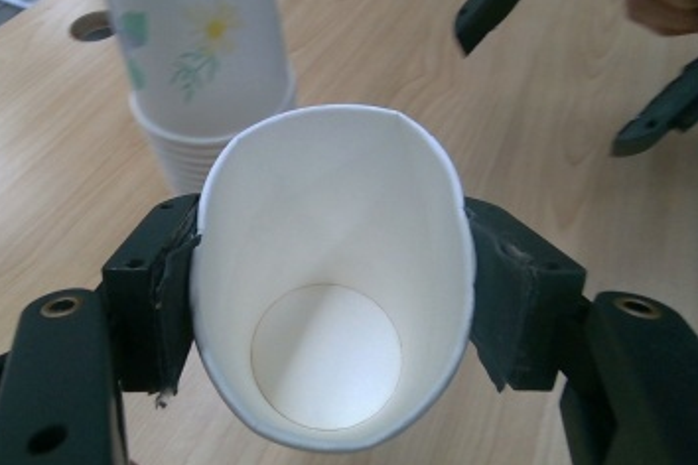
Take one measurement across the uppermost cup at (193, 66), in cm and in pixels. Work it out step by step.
Physical span ≈ 6.2 cm
Opposite edges: (127, 66), (288, 66)
Span in pixels = 288 - 127 = 161 px
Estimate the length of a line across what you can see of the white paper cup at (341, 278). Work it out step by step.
Physical span ≈ 5.9 cm
Opposite edges: (192, 278), (472, 278)
Span in pixels = 472 - 192 = 280 px
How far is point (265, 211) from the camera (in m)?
0.122
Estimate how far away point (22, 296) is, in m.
0.244
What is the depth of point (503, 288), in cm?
8.1
